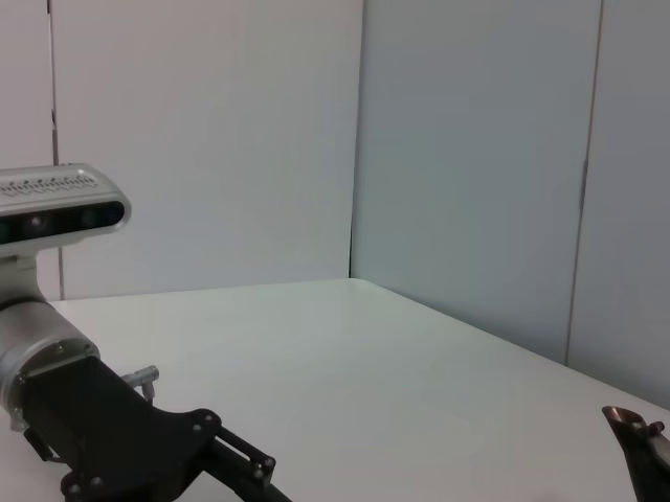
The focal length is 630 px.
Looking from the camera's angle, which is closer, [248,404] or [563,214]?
[248,404]

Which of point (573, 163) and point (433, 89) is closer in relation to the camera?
point (573, 163)

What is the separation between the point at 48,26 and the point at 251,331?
407 mm

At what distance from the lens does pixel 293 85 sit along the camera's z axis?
2.820 ft

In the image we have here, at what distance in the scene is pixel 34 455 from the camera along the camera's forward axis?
414 mm

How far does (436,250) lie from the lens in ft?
2.67

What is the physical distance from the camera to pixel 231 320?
2.382 ft

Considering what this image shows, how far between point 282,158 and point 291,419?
47.1 centimetres

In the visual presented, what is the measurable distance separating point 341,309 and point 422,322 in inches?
4.12

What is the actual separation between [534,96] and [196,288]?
0.49 m

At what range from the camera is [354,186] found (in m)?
0.95

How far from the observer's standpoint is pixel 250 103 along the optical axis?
837 millimetres

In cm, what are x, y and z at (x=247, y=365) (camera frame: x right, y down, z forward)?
(-8.8, 10.5, 59.0)

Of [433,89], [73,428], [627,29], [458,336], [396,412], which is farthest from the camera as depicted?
[433,89]

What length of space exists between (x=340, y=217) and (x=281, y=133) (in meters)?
0.15

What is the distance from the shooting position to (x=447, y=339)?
69.6 centimetres

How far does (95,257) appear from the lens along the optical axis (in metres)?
0.79

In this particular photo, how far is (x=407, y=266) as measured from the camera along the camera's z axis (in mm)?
862

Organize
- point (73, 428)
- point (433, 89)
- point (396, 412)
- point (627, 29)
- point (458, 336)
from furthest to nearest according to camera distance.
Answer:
point (433, 89), point (458, 336), point (627, 29), point (396, 412), point (73, 428)

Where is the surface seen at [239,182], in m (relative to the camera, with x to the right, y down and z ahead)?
(-0.138, -0.094, 0.853)

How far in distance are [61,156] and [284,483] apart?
523 mm

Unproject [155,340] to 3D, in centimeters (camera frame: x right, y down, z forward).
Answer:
(-19.0, 9.0, 64.7)
